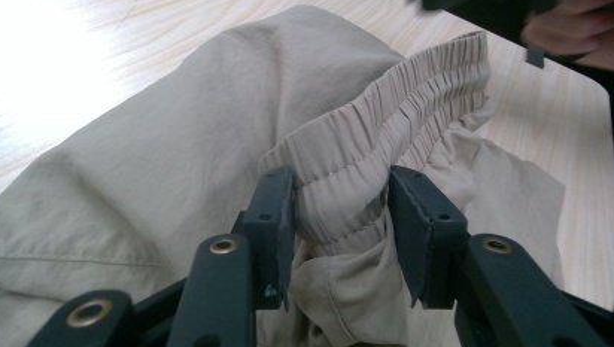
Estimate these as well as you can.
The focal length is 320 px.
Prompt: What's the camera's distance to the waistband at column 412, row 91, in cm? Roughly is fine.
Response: 16 cm

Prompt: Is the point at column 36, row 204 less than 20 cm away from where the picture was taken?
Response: yep

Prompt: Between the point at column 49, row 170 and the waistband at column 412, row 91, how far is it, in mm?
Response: 172 mm

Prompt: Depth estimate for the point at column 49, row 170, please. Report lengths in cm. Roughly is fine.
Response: 15 cm

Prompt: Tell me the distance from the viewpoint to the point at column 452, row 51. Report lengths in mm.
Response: 172 mm

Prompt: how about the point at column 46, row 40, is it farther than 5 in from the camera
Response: yep

